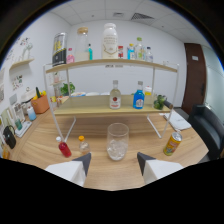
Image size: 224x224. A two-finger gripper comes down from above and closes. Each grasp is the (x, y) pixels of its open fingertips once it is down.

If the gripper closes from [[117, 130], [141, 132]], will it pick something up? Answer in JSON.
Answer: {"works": false, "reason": "finger_hits_object"}

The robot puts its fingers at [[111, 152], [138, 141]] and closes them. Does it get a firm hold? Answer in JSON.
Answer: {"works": false, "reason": "misses"}

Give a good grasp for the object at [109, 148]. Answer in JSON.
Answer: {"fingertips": [[104, 136], [131, 137]]}

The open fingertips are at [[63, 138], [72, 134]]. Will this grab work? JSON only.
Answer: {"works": false, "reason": "misses"}

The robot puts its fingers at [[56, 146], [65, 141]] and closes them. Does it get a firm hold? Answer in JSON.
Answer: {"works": true}

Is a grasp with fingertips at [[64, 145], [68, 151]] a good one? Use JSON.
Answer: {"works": false, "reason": "blocked"}

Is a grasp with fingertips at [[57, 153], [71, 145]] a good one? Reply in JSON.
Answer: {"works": true}

